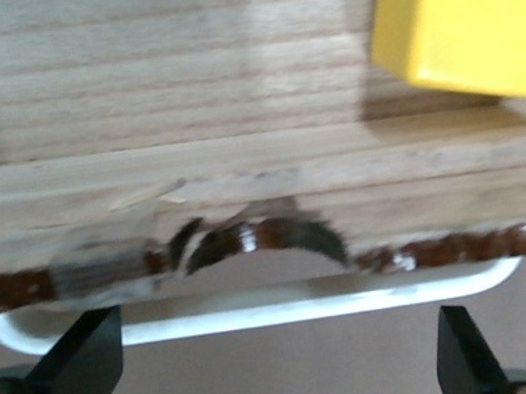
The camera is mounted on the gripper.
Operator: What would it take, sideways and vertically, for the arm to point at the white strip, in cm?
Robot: 7.4 to the left / 0.4 up
